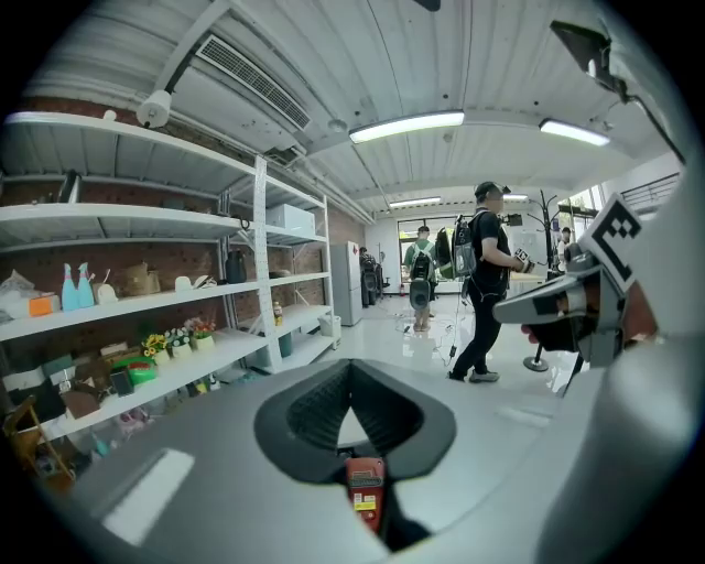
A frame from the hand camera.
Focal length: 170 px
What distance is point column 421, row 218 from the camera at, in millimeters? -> 4847 millimeters from the camera.
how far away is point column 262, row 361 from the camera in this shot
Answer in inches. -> Maybe 55.4 inches.
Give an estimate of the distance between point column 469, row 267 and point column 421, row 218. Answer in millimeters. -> Best guess: 4504 millimeters.
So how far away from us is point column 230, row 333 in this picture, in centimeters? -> Roughly 119.8 centimeters.
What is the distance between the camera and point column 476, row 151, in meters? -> The depth is 1.921 meters.
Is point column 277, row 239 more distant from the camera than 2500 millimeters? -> No
